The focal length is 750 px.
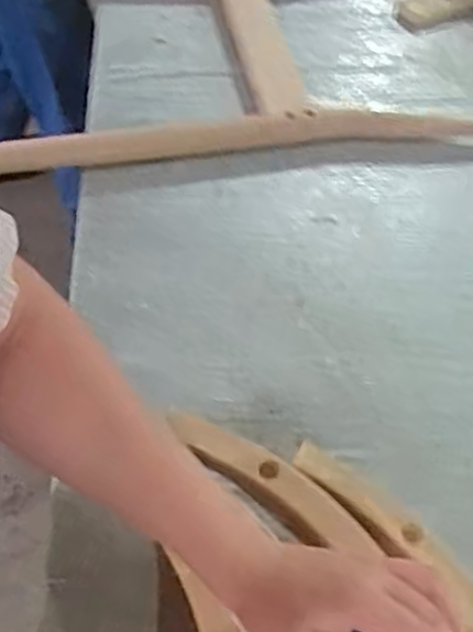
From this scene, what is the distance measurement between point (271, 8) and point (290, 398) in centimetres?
60.0

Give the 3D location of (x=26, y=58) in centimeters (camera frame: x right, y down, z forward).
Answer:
(-36.7, -45.1, 131.8)

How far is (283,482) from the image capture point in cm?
53.9

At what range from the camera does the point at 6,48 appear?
52.95 inches

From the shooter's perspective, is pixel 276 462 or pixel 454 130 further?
pixel 454 130

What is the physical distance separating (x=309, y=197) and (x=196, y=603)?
474 millimetres

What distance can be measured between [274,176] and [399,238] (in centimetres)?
15.5

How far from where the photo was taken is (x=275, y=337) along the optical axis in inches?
27.88

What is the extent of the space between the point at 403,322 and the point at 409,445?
0.421ft

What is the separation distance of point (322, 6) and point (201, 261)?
494 millimetres

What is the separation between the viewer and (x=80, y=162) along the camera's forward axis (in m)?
0.833

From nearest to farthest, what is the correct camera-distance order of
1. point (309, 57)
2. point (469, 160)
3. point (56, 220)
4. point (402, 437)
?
point (402, 437) → point (56, 220) → point (469, 160) → point (309, 57)

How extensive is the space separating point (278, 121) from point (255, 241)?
174 mm

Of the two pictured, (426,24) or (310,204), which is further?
(426,24)

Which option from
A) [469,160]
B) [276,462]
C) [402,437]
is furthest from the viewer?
[469,160]

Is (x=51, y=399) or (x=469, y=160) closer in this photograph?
(x=51, y=399)

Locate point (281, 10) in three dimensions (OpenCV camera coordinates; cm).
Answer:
(6.2, -42.2, 101.9)

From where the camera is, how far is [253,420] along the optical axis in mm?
656

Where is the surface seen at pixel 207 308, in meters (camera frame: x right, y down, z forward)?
(-0.028, -0.007, 0.724)

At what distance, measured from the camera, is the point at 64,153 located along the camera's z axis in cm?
82.0

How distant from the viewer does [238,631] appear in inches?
18.36

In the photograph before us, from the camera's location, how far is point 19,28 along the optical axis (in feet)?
4.139

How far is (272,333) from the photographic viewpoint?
711mm
